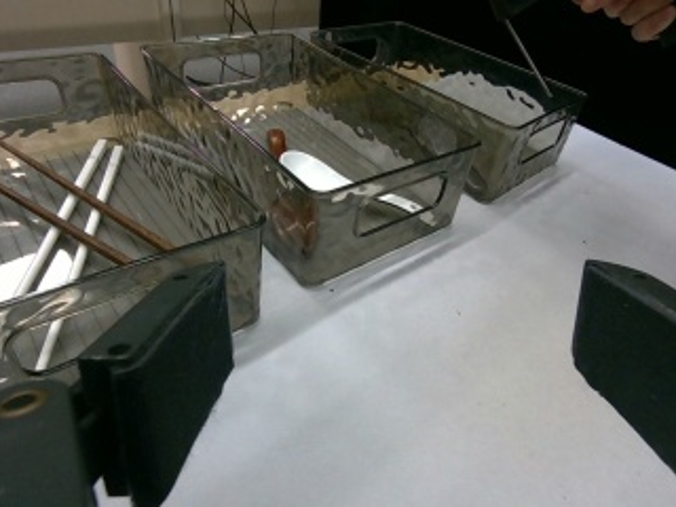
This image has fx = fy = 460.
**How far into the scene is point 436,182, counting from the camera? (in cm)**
36.2 centimeters

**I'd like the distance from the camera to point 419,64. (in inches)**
22.7 inches

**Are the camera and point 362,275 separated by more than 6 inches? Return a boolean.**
true

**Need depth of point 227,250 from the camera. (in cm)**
22.7 centimeters

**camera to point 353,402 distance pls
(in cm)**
24.7 centimeters

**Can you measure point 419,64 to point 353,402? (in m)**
0.469 meters

